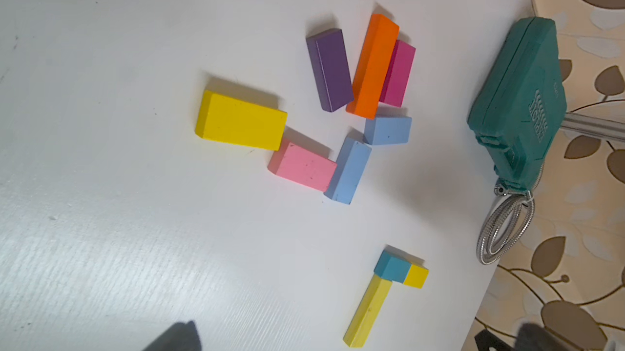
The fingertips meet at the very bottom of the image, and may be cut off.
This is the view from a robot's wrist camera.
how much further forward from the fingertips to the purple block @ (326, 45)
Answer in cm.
21.3
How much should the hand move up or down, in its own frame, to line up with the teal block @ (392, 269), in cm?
22.9 down
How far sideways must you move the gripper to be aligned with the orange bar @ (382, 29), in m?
0.023 right
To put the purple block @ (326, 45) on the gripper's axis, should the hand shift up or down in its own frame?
up
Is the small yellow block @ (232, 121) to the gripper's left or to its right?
left
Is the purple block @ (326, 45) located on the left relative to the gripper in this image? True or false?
True
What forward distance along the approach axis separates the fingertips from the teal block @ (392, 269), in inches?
10.1
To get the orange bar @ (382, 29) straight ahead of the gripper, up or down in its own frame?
up
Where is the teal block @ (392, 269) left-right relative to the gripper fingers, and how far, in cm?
4.6 right
